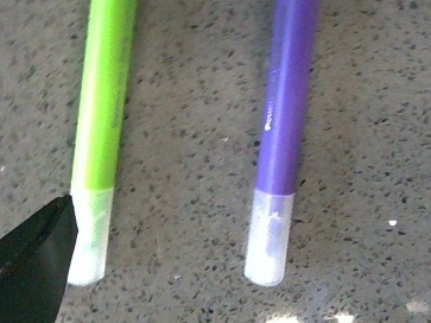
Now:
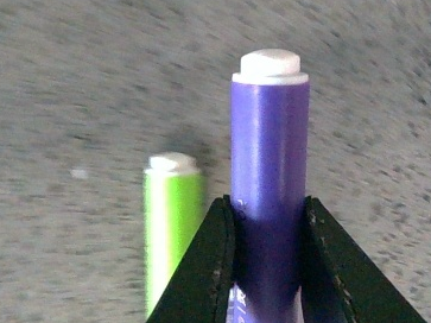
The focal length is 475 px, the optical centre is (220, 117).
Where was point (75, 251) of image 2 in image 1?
out of view
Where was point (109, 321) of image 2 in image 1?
[47, 67]
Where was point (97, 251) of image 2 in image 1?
[43, 2]
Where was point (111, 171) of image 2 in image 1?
out of view
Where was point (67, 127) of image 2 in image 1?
out of view
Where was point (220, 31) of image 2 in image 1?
out of view
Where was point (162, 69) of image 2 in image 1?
out of view
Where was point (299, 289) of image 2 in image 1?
on the gripper
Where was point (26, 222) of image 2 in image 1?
out of view
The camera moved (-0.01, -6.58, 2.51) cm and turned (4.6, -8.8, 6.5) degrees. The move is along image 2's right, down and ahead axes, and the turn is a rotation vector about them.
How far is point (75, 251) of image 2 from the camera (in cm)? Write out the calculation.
Match in image 1: out of view, so can't triangulate
Depth ≈ 15.6 cm
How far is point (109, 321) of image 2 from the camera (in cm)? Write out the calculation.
Match in image 1: (47, 67)
Lens distortion: small
Corrected for the turn = (47, 67) rotated by (-4.6, 8.8, -6.5) degrees = (124, 122)
Parallax in y = 122 − 321 = -199 px
Pixels from centre = 122 − 117 = 5 px
Depth = (focal length × move down − pixels from centre × move ahead) / parallax = (475 × (-6.58) − 5 × 2.51) / (-199) = (-3125.5 − 12.55) / (-199) = -3138.05 / (-199) = 15.8 cm
